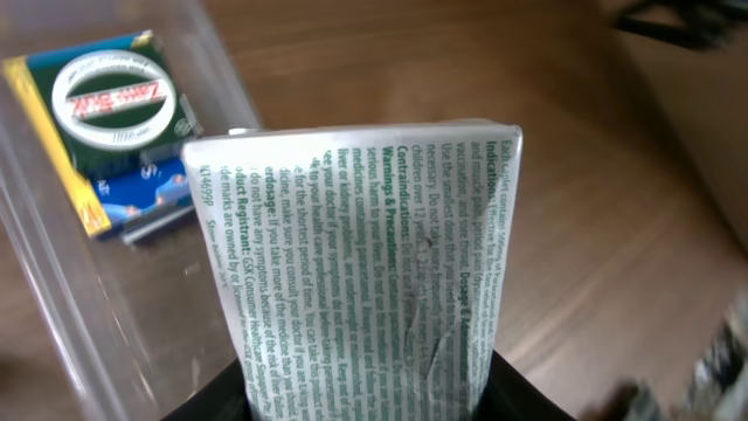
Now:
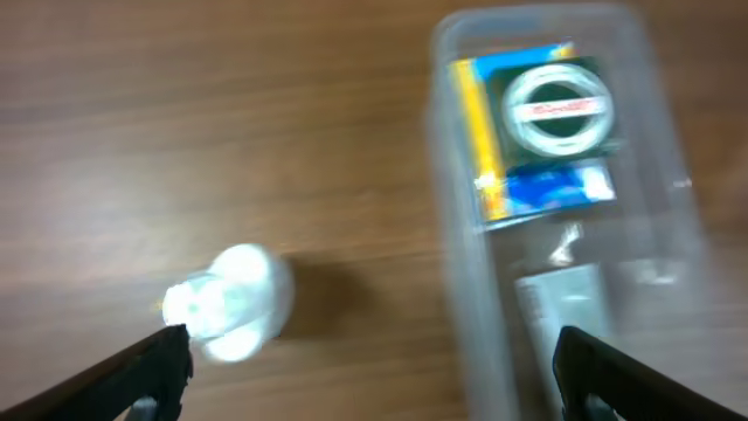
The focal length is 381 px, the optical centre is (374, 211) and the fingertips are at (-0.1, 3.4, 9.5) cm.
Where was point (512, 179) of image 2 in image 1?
[99, 184]
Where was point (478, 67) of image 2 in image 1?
[28, 64]
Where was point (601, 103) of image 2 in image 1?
[164, 85]
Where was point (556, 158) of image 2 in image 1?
[127, 151]
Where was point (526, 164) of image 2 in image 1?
[101, 164]
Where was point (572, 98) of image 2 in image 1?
[130, 84]
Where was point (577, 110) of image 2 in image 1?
[138, 96]
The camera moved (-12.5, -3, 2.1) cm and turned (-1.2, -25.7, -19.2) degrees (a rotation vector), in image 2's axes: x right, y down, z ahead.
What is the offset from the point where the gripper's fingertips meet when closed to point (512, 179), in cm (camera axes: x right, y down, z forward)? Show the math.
In image 1: (99, 184)
Lens distortion: small
Without the rotation = (99, 184) rotated by (1.2, 25.7, 19.2) degrees = (323, 133)
Disparity in x = 323 − 512 = -189 px
Pixels from centre = 323 − 374 = -51 px
Depth = (focal length × move right − pixels from centre × move ahead) / disparity = (381 × (-12.5) − (-51) × 2.1) / (-189) = (-4762.5 − (-107.1)) / (-189) = -4655.4 / (-189) = 24.6 cm
Right of the camera = (x − centre x) × depth / focal length = (512 − 374) × 24.6 / 381 = 8.9 cm
Down from the camera = (y − centre y) × depth / focal length = (179 − 211) × 24.6 / 381 = -2.1 cm
From the fingertips = (right, down, depth) − fingertips = (8.9, -2.1, 24.6) − (-0.1, 3.4, 9.5) = (9.0, -5.5, 15.1) cm
Between the fingers? no
